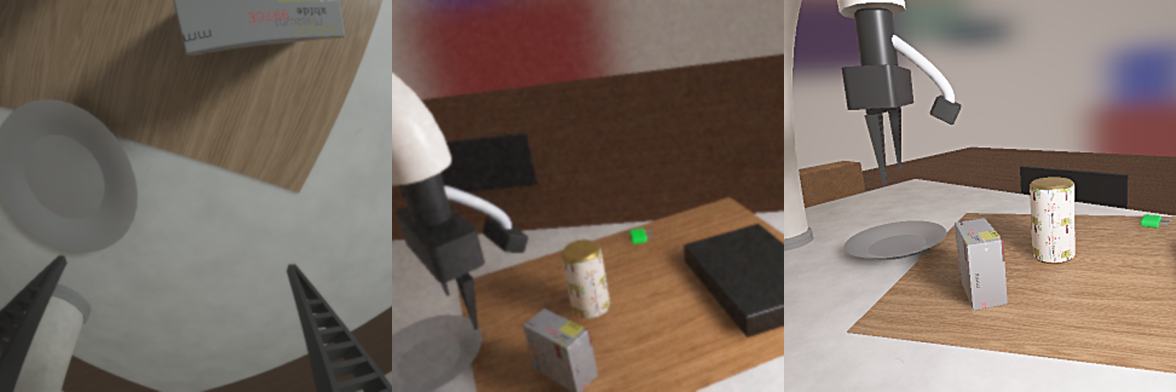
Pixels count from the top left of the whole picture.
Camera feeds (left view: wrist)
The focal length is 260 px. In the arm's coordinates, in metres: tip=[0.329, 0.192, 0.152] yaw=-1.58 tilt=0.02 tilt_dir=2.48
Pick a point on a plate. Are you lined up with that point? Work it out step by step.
Plate: pixel (64, 176)
Spot straight below the gripper: (192, 139)
Gap right in the picture ≈ -0.138 m
Gap up in the picture ≈ -0.038 m
Picture right, in the arm's axes = (cos(yaw), sin(yaw)) = (cos(-1.58), sin(-1.58)) = (-0.009, -1.000)
Picture up, in the arm's axes = (-sin(yaw), cos(yaw)) = (1.000, -0.009)
Move = gap right × picture right + gap up × picture up = -0.138 × (-0.009, -1.000) + (-0.038) × (1.000, -0.009) = (-0.037, 0.138) m
Target = tip + move = (0.329, 0.192) + (-0.037, 0.138) = (0.292, 0.330) m
Length of the move = √((-0.037)² + 0.138²) = 0.143 m
Lined up (within 0.02 m)? 0.143 ≥ 0.02, so no
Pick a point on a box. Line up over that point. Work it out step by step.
Box: pixel (255, 23)
Spot straight below the gripper: (192, 139)
Gap right in the picture ≈ 0.035 m
Gap up in the picture ≈ 0.095 m
Picture right, in the arm's axes = (cos(yaw), sin(yaw)) = (cos(-1.58), sin(-1.58)) = (-0.009, -1.000)
Picture up, in the arm's axes = (-sin(yaw), cos(yaw)) = (1.000, -0.009)
Move = gap right × picture right + gap up × picture up = 0.035 × (-0.009, -1.000) + 0.095 × (1.000, -0.009) = (0.095, -0.036) m
Target = tip + move = (0.329, 0.192) + (0.095, -0.036) = (0.424, 0.156) m
Length of the move = √(0.095² + (-0.036)²) = 0.102 m
Lined up before the move (within 0.02 m)? 0.102 ≥ 0.02, so no
